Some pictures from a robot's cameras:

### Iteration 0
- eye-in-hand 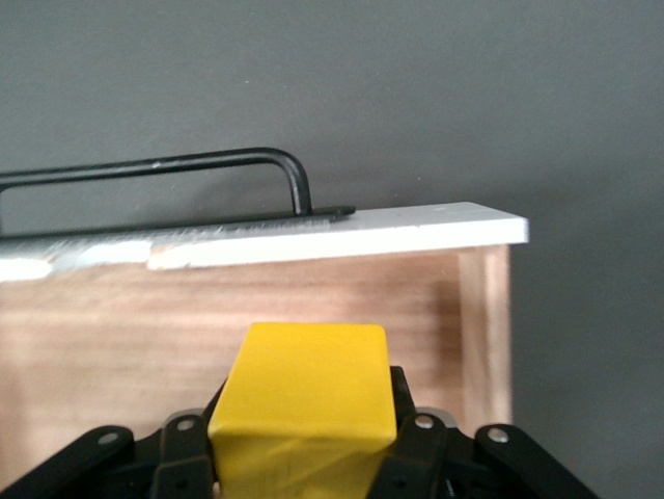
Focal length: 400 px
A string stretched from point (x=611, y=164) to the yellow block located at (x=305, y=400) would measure 319 mm.
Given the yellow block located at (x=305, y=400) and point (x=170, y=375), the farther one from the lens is point (x=170, y=375).
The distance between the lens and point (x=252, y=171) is 325 mm.

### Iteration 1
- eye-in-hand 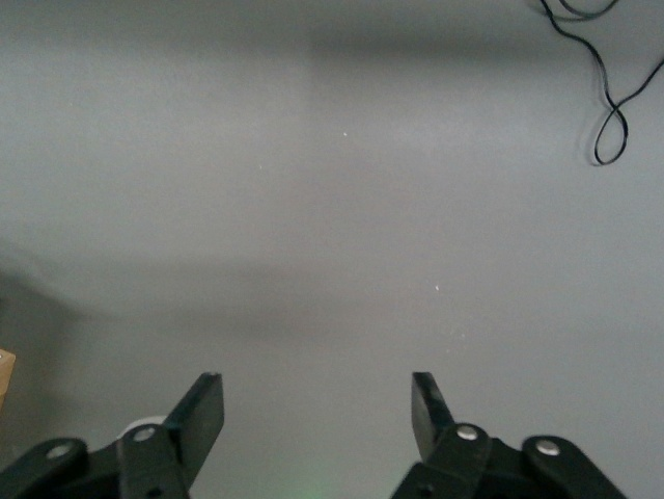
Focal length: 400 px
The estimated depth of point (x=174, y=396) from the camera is 661 mm.
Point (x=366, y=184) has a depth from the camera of 569 mm.
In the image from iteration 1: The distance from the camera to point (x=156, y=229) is 603 mm.
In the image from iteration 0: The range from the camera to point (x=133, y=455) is 108 mm.
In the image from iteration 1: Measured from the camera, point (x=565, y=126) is 535 mm away.
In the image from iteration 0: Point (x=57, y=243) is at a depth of 177 mm.
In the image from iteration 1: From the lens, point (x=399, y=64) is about 533 mm away.
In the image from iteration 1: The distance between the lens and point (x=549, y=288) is 583 mm.
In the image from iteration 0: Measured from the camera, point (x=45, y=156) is 329 mm away.
